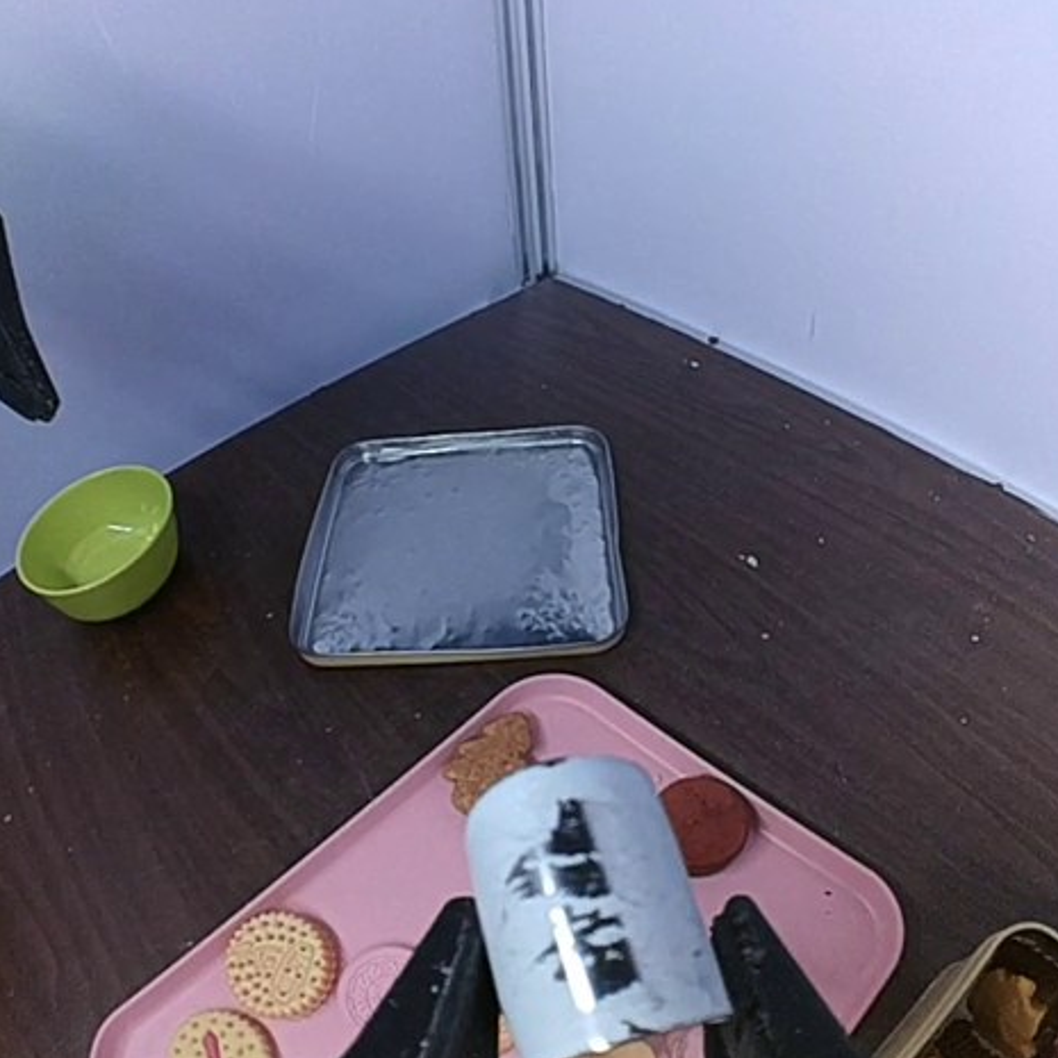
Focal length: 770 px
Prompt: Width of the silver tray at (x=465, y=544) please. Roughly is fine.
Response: 19 centimetres

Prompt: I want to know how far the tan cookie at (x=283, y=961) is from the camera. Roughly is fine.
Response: 27 centimetres

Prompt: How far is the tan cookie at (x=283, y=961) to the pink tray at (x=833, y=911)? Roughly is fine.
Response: 23 centimetres

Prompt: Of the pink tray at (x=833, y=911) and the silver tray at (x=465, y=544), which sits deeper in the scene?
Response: the silver tray

